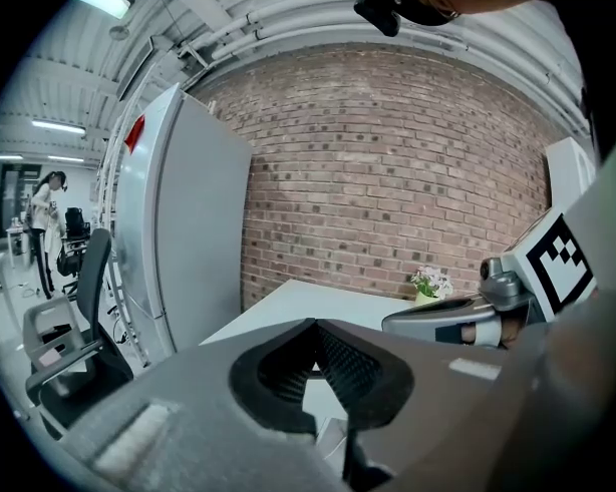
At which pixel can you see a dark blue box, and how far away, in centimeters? No dark blue box in view
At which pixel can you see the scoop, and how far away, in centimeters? No scoop in view
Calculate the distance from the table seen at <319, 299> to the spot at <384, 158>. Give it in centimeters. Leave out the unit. 75.0
